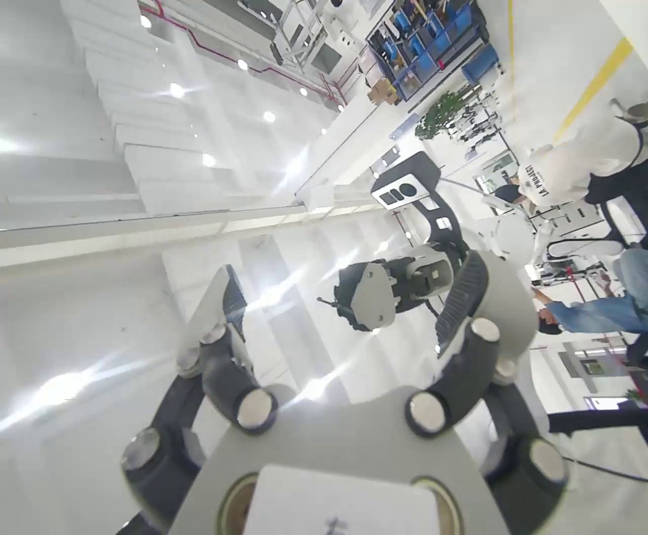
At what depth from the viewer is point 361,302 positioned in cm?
19.5

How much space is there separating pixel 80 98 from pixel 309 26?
3.738 meters

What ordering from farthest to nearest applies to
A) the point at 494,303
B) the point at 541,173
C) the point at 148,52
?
1. the point at 148,52
2. the point at 541,173
3. the point at 494,303

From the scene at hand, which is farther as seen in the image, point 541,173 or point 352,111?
point 352,111

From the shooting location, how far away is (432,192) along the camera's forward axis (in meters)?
0.221

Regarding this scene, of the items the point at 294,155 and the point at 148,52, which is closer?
the point at 148,52

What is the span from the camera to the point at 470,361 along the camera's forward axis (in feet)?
0.211

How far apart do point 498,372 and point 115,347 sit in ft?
16.892

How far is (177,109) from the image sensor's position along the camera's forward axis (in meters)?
4.305

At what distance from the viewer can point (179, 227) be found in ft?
12.385

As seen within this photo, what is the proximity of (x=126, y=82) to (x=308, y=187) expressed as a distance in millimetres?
3635

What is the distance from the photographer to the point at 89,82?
3618mm

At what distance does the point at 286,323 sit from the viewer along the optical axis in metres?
5.155

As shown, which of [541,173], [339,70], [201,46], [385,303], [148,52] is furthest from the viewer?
[339,70]

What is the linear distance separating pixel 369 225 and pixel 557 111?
16.602ft

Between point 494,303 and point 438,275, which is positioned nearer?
point 494,303

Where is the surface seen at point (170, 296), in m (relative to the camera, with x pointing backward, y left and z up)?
(-4.065, 3.116, -0.827)

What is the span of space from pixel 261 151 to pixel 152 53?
7.707 feet

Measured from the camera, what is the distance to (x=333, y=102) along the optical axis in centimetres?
710.4

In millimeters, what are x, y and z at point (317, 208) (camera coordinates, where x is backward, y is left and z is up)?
(-5738, 655, 1056)

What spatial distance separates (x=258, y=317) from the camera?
191.50 inches

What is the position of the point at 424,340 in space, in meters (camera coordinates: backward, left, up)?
(-6.647, -2.393, -2.657)

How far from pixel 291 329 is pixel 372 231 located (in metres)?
3.966
